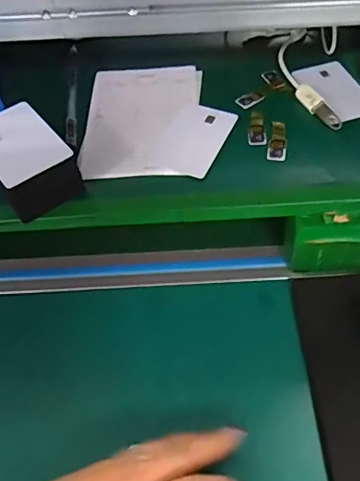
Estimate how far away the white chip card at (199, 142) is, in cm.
41.3
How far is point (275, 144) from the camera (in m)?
0.410
